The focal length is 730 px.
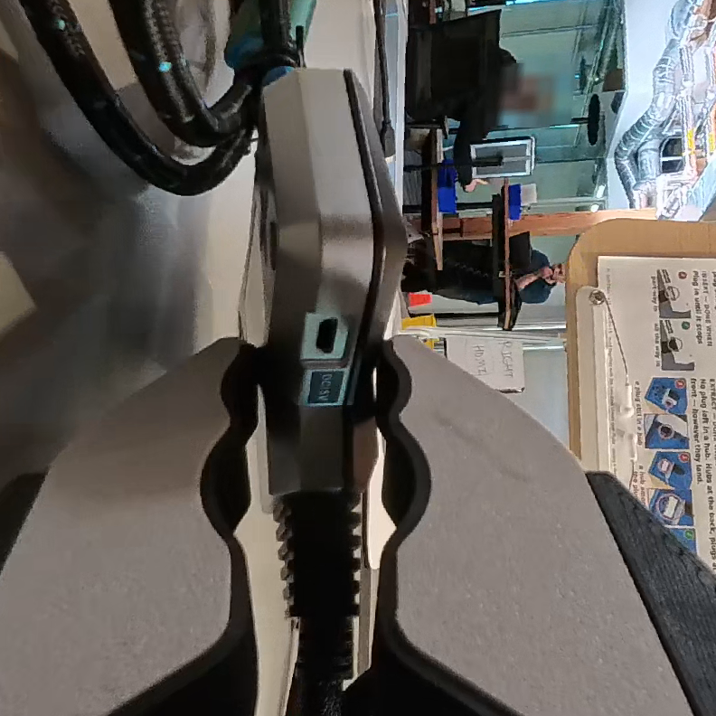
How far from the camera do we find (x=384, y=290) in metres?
0.11

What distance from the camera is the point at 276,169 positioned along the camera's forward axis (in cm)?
11.0

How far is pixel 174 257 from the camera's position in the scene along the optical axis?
176 millimetres

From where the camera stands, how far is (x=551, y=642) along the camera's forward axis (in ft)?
0.23

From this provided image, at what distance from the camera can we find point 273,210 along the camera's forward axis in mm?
112

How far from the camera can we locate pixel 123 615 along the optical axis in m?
0.07
